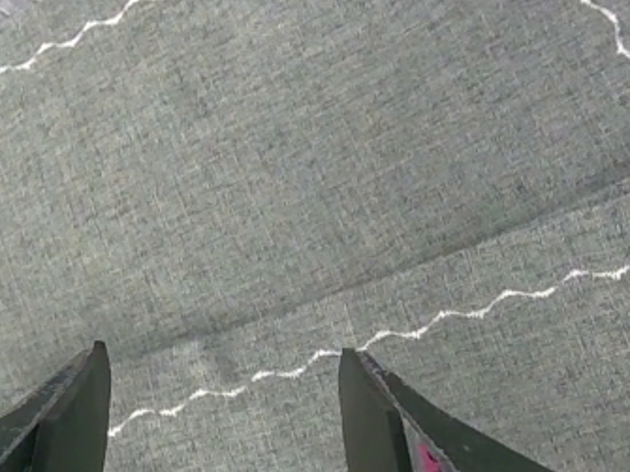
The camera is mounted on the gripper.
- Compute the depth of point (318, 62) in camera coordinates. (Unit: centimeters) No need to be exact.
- 29 centimetres
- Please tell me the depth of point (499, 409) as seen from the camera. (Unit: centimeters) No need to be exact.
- 26 centimetres
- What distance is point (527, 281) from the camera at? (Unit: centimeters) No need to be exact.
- 27 centimetres
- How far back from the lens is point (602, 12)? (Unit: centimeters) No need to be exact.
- 28 centimetres
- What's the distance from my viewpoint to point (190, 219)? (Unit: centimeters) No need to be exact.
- 29 centimetres
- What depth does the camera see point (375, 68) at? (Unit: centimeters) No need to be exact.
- 29 centimetres
